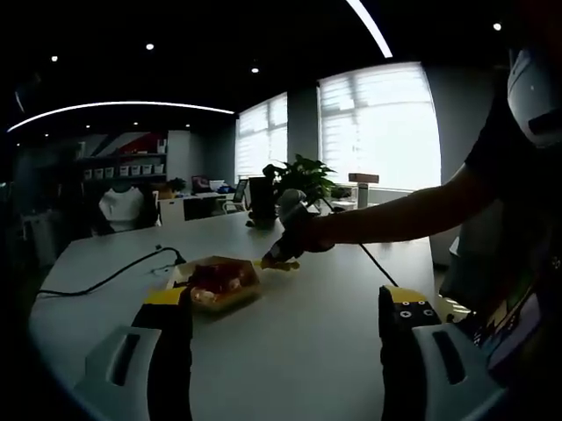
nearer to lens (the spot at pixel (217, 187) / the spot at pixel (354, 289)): the spot at pixel (354, 289)
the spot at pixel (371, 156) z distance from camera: 2.1 meters
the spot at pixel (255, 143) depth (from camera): 3.6 meters
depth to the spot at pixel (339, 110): 2.3 meters
